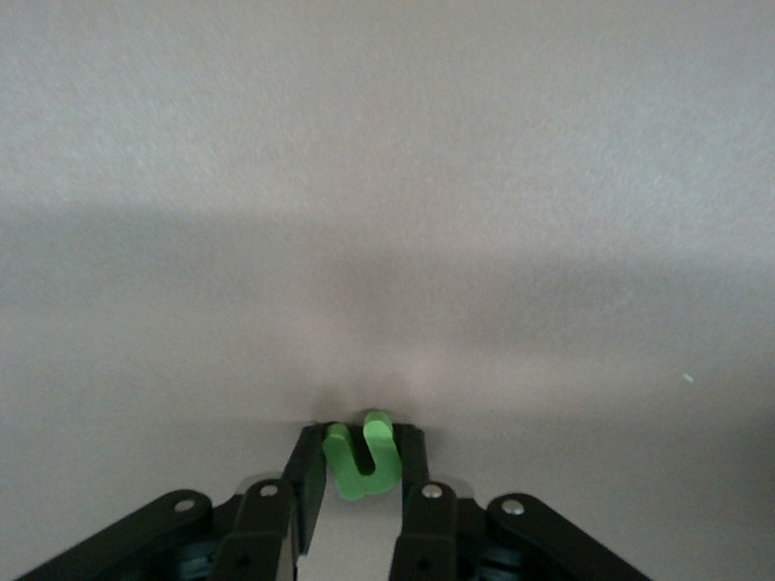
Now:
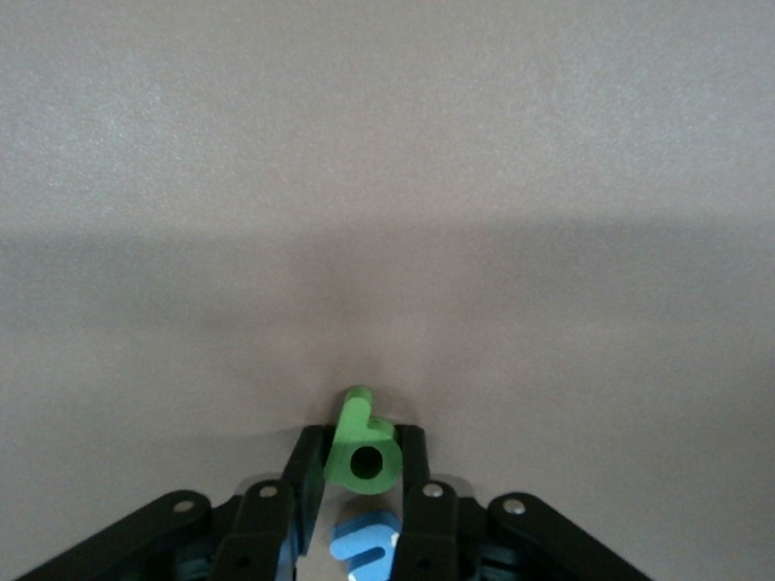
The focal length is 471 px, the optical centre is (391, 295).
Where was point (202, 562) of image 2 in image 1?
on the gripper
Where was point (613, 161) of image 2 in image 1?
[423, 361]
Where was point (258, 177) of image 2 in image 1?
[100, 339]
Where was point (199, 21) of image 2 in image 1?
[56, 203]
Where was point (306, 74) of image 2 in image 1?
[149, 258]
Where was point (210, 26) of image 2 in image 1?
[66, 208]
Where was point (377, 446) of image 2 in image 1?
moved
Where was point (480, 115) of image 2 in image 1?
[302, 309]
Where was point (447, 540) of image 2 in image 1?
on the gripper
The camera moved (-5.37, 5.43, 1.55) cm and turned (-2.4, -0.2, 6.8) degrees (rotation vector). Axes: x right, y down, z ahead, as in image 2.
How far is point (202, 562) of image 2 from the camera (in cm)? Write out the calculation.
Same point in image 1: it moves with the camera, so can't triangulate
Depth ≈ 10.6 cm
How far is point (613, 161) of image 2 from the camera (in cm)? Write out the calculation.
Same point in image 1: (423, 361)
Lens distortion: small
Without the rotation = (423, 361) rotated by (2.4, 0.2, -6.8) degrees = (431, 337)
Shift in x = 431 - 613 = -182 px
Pixels from centre = 431 - 391 = 40 px
Depth = (focal length × move right - pixels from centre × move ahead) / shift = (471 × (-5.37) - 40 × 1.55) / (-182) = (-2529.27 - 62) / (-182) = -2591.27 / (-182) = 14.2 cm
